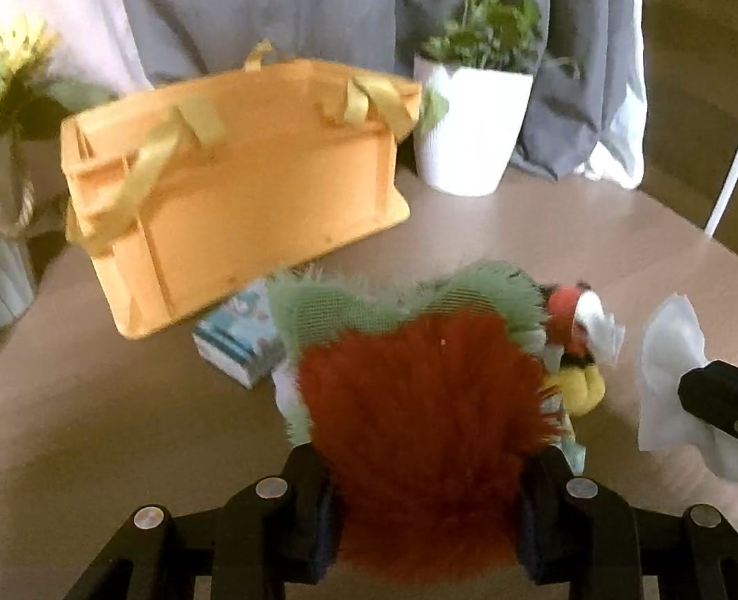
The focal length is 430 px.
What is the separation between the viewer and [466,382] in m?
0.082

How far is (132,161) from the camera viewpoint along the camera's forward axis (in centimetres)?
21.1

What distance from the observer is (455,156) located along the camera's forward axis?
1.469 ft

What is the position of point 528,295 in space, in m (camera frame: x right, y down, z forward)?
(0.039, -0.001, 0.099)

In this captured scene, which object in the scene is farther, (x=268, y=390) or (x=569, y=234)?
(x=569, y=234)

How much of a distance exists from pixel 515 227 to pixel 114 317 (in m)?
0.389

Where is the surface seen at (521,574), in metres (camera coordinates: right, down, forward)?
(0.072, 0.139, 0.170)

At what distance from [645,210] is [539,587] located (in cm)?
52.8

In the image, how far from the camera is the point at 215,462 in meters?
0.220

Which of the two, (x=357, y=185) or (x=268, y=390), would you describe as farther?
(x=357, y=185)

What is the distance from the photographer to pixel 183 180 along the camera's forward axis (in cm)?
24.8

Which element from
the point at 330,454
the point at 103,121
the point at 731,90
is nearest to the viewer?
the point at 330,454

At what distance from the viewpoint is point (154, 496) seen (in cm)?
19.9

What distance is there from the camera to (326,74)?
0.408 meters

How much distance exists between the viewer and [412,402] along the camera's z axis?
3.16 inches

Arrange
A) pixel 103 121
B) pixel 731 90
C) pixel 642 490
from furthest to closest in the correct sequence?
pixel 731 90 > pixel 103 121 > pixel 642 490

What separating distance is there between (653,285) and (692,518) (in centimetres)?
38.4

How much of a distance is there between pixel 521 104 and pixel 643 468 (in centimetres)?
39.0

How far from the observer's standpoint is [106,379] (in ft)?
0.847

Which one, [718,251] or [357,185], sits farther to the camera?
[718,251]

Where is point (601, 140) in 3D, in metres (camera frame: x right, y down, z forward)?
(0.355, -0.252, 0.553)

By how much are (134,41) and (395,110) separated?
36.2cm

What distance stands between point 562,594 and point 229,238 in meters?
0.312
